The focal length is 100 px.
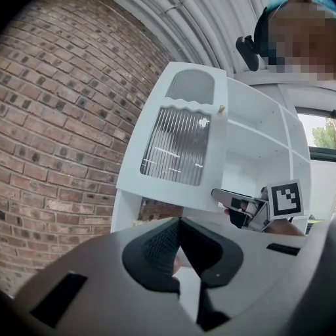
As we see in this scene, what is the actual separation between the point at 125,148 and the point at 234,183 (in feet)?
2.159

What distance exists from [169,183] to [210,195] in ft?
0.374

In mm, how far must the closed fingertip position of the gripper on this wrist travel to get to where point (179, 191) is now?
144

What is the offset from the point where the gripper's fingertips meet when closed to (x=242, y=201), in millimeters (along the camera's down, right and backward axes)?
(18, 131, -59)

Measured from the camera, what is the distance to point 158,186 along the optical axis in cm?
26.3

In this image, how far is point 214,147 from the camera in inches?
9.99

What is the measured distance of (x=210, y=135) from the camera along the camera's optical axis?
0.264 meters

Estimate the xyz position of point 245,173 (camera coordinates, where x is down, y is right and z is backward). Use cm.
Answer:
(3.1, 46.6, -49.2)

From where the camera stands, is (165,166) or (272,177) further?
(272,177)

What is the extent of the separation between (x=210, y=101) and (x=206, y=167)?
24.6cm

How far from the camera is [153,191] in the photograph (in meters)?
0.264

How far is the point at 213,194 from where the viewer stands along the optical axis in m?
0.224

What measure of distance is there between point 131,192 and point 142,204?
1.384ft

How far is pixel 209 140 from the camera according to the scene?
0.858 feet

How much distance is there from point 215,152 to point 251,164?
18.18 inches

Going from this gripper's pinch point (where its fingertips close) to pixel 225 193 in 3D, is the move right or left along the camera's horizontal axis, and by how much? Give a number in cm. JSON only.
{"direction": "right", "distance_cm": 10.7}

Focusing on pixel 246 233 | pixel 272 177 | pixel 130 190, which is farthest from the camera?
pixel 272 177

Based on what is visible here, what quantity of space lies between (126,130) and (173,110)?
1.107 feet

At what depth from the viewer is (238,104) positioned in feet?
1.551

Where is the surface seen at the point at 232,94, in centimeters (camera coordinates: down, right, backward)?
(-44.3, 37.1, -43.0)

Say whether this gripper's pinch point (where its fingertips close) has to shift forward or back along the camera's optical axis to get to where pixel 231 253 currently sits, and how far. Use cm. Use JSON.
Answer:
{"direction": "back", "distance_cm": 6.8}

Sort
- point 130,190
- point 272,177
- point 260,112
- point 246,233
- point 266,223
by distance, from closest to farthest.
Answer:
point 246,233 → point 266,223 → point 130,190 → point 272,177 → point 260,112

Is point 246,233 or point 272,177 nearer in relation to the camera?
point 246,233

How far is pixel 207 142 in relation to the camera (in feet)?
0.867

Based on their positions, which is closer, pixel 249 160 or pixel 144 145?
pixel 144 145

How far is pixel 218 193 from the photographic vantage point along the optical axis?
213 millimetres

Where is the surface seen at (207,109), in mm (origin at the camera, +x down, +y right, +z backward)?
(-198, 128, -283)
